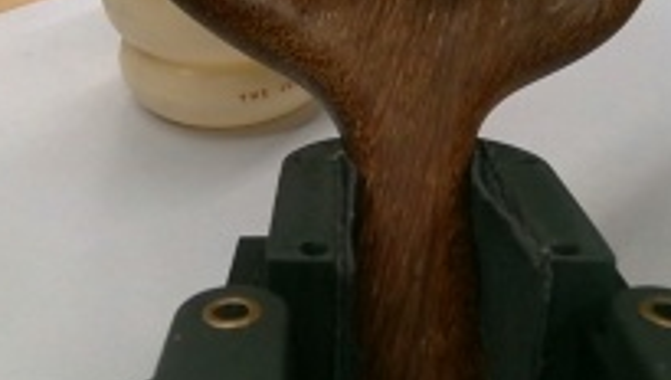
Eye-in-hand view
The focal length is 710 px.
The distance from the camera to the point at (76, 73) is 0.360 m.
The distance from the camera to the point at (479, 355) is 0.081 m.
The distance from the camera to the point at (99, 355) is 0.226 m.
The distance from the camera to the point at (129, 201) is 0.282 m.
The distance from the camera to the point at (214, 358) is 0.062 m.
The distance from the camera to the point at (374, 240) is 0.083 m.
